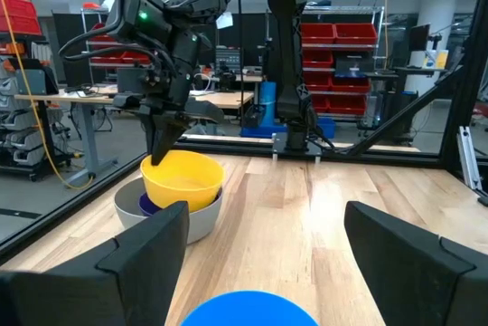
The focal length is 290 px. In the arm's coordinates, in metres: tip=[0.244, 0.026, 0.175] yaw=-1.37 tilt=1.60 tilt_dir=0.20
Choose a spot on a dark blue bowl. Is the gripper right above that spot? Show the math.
Dark blue bowl: at (148, 206)
Spot straight below the gripper: below the picture
Error right in the picture: about -0.140 m
Error up in the picture: about 0.278 m
Picture right, in the arm's axes = (cos(yaw), sin(yaw)) = (cos(-1.37), sin(-1.37)) = (0.199, -0.980)
Picture up, in the arm's axes = (-sin(yaw), cos(yaw)) = (0.980, 0.199)
Move = error right * picture right + error up * picture up = -0.140 * (0.199, -0.980) + 0.278 * (0.980, 0.199) = (0.245, 0.193) m
Target = tip + move = (0.244, 0.026) + (0.245, 0.193) = (0.489, 0.219) m
Distance to move = sqrt(0.245^2 + 0.193^2) = 0.312 m
Lined up (within 0.02 m)? 0.312 >= 0.02, so no
